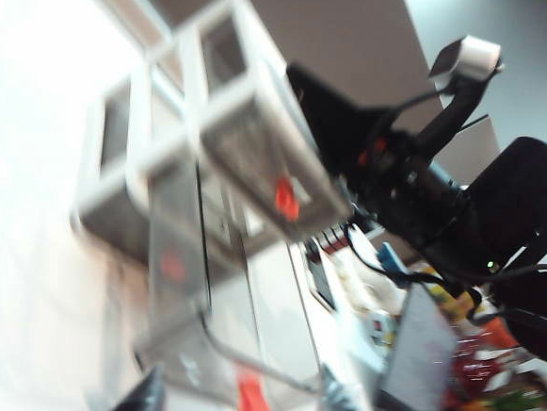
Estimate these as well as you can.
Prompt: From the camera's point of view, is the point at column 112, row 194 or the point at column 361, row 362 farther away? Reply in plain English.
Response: The point at column 361, row 362 is the more distant one.

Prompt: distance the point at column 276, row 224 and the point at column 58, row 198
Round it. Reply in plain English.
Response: 16 centimetres

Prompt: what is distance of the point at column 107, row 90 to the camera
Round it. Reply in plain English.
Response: Somewhere near 42 centimetres.

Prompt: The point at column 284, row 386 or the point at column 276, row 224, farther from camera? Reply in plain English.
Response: I think the point at column 276, row 224.

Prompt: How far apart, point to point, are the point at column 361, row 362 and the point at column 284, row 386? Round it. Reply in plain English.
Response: roughly 46 centimetres

